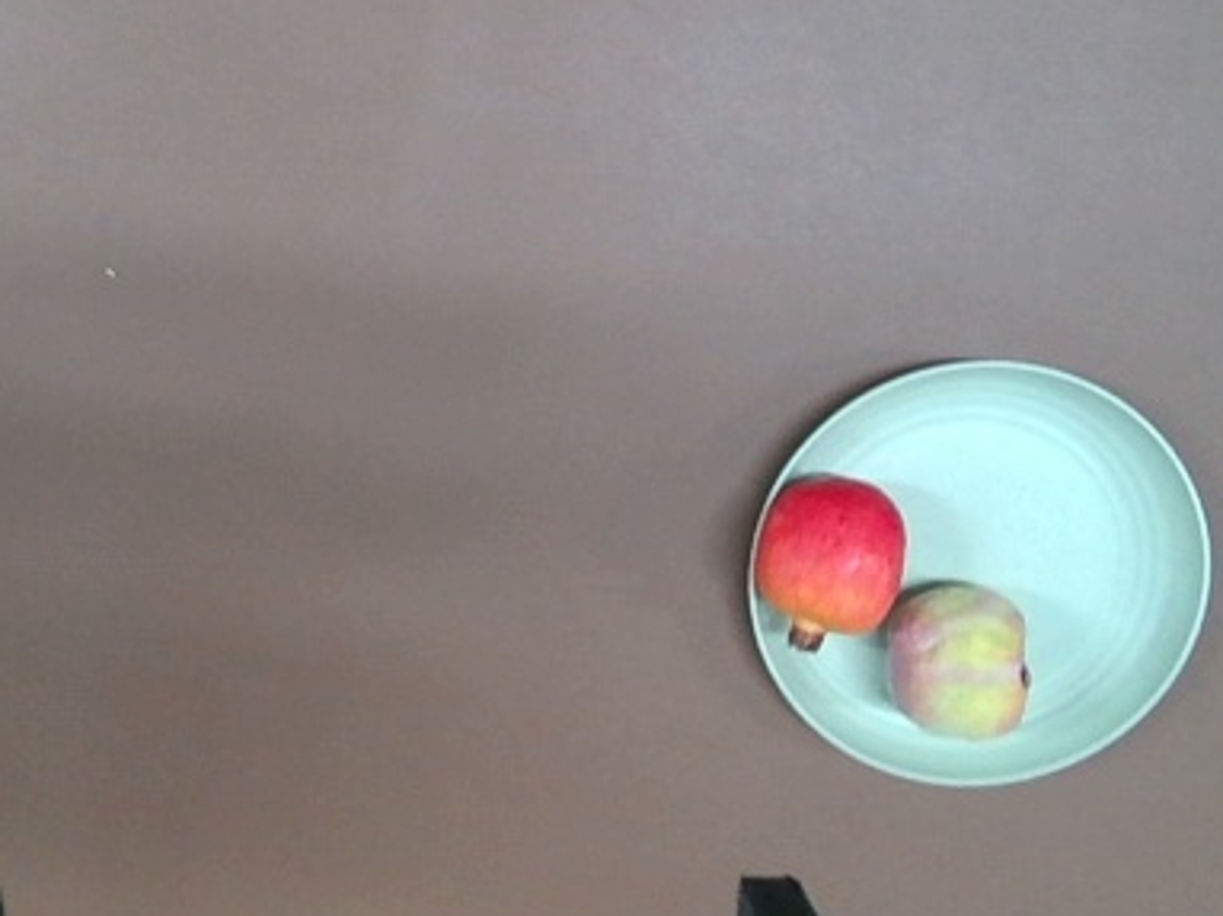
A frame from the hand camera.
> How broad is the fruit near <835, 540>? Answer in centimetres.
6.8 cm
> I'd like the distance from the camera to the pale mint green plate. Answer in centimetres.
63.1 cm
